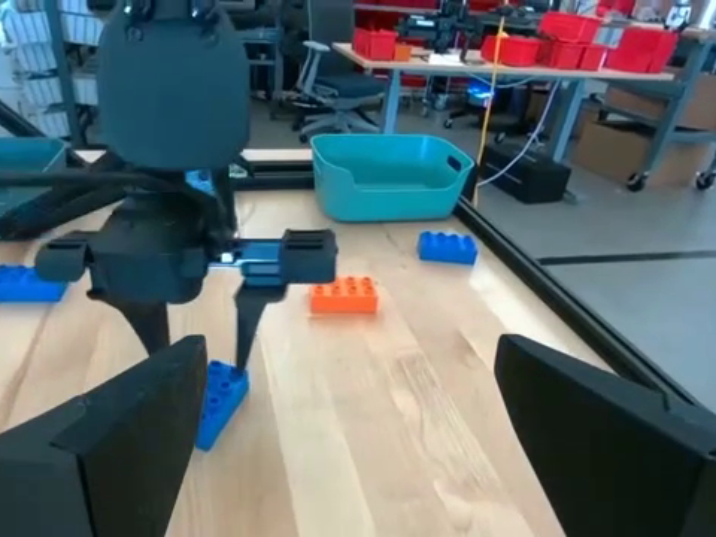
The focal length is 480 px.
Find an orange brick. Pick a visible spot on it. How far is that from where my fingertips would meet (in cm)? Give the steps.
Where the fingertips would meet: pixel (352, 354), depth ~ 10.9 cm
Orange brick: pixel (343, 297), depth ~ 44.5 cm
Ahead = object depth - fingertip depth = 44.5 - 10.9 = 33.6 cm
Right of the fingertips ~ 2.5 cm
Down from the fingertips ~ 0.5 cm
Total distance = sqrt(ahead**2 + right**2 + down**2) = sqrt(33.6**2 + 2.5**2 + 0.5**2) = 33.7 cm
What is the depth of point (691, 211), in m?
2.982
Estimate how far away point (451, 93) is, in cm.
405.5
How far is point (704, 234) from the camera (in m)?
2.692
